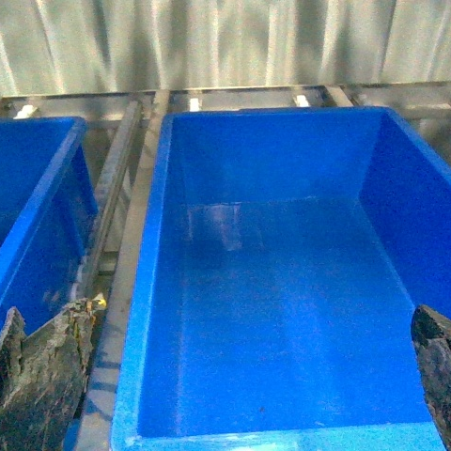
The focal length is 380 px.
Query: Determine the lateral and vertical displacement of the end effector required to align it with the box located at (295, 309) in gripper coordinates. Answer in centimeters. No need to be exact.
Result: It's 9 centimeters to the right and 28 centimeters down in the gripper's frame.
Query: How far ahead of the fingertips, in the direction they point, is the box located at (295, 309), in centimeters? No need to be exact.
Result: Roughly 31 centimeters ahead of the tips.
